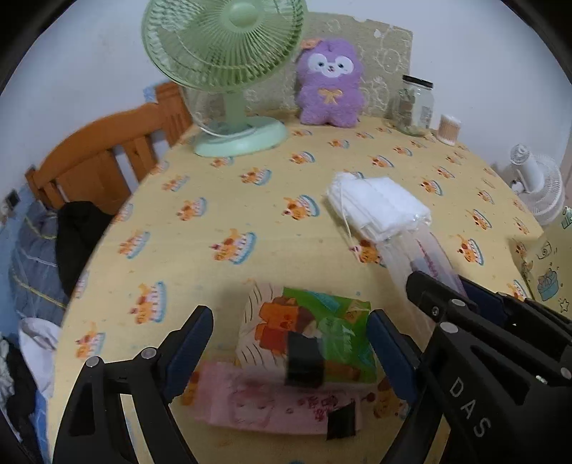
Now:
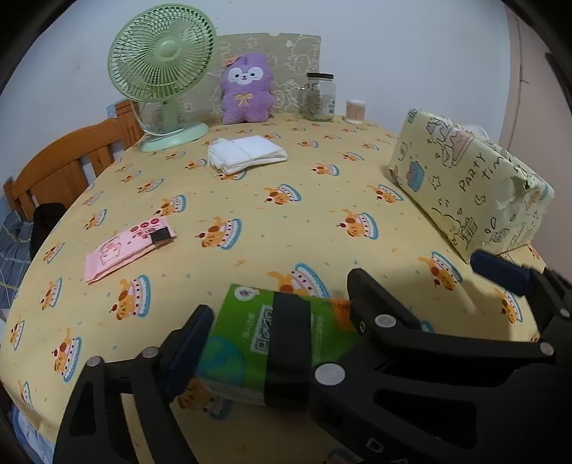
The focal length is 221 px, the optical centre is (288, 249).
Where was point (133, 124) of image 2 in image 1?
[179, 112]
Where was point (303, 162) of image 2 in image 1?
[445, 233]
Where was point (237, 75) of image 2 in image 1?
[321, 64]
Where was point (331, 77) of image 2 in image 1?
[430, 86]
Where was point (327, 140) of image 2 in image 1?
[445, 180]
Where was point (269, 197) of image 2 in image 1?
hidden
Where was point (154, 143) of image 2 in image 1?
[214, 146]
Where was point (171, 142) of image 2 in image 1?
[239, 147]
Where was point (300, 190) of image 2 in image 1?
hidden
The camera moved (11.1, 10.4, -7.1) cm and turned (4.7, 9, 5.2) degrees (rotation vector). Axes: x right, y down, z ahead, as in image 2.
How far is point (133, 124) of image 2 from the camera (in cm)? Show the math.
Same point in image 1: (179, 112)
Lens distortion: too large to triangulate
Depth by eye ~ 46.2 cm
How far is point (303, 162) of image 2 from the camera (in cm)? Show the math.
Same point in image 1: (445, 233)
Lens distortion: too large to triangulate
Depth by eye ~ 28.3 cm
